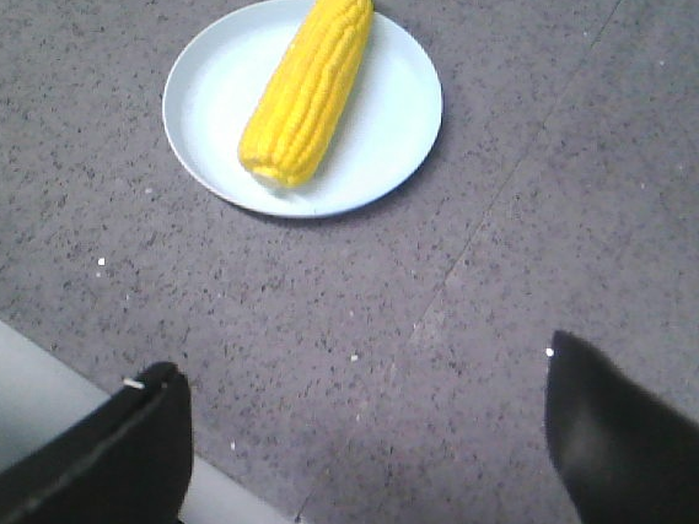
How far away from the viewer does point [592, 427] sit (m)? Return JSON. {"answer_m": 0.099}
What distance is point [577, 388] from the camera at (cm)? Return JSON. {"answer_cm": 10.3}
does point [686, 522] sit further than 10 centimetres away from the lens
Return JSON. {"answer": false}
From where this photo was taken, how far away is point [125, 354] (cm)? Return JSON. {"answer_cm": 34.4}
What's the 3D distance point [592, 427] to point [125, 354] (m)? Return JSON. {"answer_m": 0.296}
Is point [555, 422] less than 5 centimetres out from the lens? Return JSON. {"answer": false}
